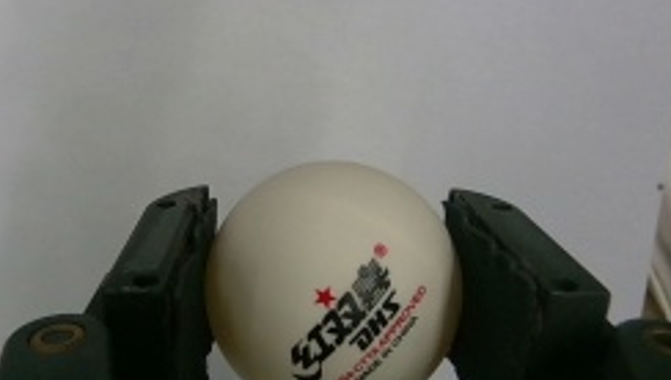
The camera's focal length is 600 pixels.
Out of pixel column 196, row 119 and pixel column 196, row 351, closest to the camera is pixel column 196, row 351.
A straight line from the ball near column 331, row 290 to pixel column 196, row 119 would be 15.8 cm long.
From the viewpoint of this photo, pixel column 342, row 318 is 7.1 cm away.
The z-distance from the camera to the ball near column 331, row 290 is 7.1 cm.
